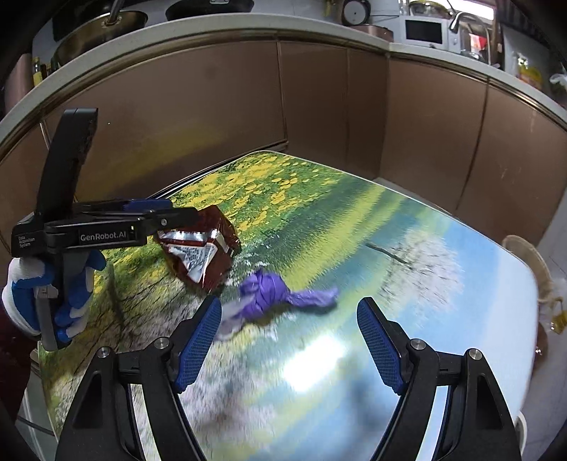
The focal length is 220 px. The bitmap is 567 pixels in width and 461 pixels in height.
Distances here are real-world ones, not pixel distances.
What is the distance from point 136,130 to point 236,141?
25.1 cm

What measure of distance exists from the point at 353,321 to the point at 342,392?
0.062m

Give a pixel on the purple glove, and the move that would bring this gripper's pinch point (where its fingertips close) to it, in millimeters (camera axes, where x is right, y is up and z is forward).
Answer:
(269, 290), offset (-16, -2, 40)

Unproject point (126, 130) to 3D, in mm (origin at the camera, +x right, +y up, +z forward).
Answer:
(-324, 222, 305)

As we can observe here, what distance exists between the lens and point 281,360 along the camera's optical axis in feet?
0.505

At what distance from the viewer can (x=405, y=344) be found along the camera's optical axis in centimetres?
7.3

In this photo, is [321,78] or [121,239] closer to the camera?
[121,239]

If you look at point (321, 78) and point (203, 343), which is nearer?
point (203, 343)

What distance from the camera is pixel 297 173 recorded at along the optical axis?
1.192ft

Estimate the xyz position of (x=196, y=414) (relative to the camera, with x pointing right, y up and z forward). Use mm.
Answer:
(-71, -134, 119)

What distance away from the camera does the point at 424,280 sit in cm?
19.0

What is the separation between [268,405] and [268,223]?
0.673ft

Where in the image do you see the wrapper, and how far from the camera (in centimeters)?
(201,248), 20.9 centimeters

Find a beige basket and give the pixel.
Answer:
(524, 255)

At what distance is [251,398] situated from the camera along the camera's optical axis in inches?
5.19

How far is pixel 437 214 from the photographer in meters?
0.259

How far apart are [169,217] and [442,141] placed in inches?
38.94

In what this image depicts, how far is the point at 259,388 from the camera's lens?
138 millimetres

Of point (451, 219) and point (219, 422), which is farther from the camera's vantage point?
point (451, 219)

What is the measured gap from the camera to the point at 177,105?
34.9 centimetres
